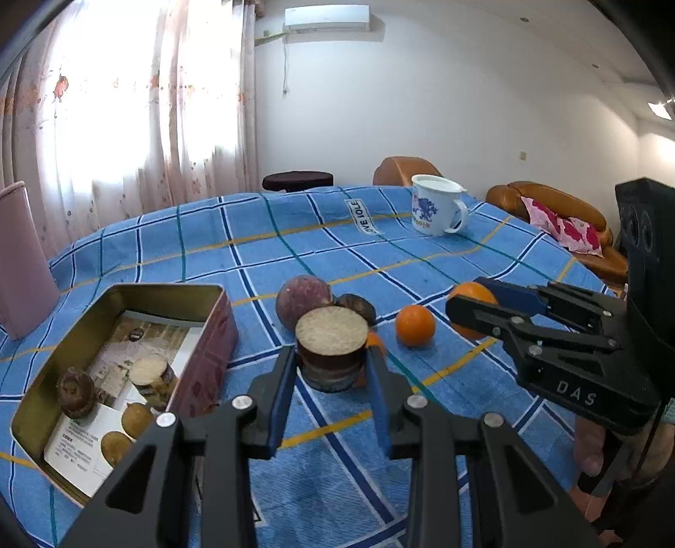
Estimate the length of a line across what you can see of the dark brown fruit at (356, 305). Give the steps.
Real span ≈ 3.6 cm
Edge pixels: (341, 295), (376, 318)
Span in the image = sqrt((376 - 341)^2 + (318 - 295)^2) = 42 px
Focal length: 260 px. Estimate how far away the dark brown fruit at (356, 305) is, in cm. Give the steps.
Distance from the camera = focal length * real span / span in the image = 260 * 3.6 / 42 = 22.3 cm
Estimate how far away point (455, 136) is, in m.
2.023
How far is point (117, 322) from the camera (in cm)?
20.5
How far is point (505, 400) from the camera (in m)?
0.152
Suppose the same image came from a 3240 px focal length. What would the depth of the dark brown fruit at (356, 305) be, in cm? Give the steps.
Distance from the camera = focal length * real span / span in the image = 3240 * 3.6 / 42 = 277.7 cm
